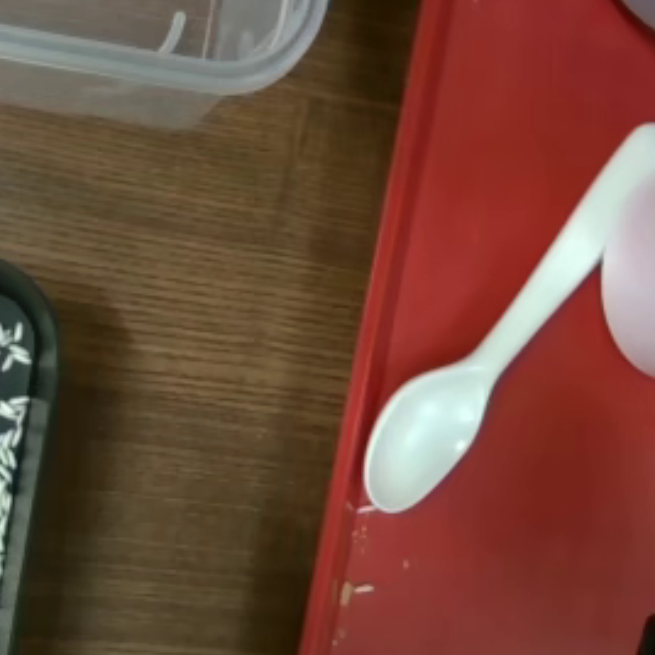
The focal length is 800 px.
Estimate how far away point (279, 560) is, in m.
0.266
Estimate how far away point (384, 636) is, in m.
0.273
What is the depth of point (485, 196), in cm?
26.5
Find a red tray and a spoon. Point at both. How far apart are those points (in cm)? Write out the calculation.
Red tray: pixel (578, 534), depth ≈ 28.3 cm
Spoon: pixel (431, 419), depth ≈ 26.2 cm
Gap in the image plane ≈ 7.1 cm
Depth gap = 28.3 - 26.2 = 2.1 cm
Straight-line distance = √(gap in the image plane² + depth gap²) = √(7.1² + 2.1²) = 7.4 cm
